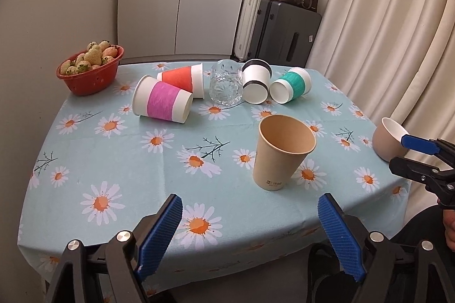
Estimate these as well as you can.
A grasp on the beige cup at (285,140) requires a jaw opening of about 5.9 centimeters.
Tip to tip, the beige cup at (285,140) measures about 9.9 centimeters.
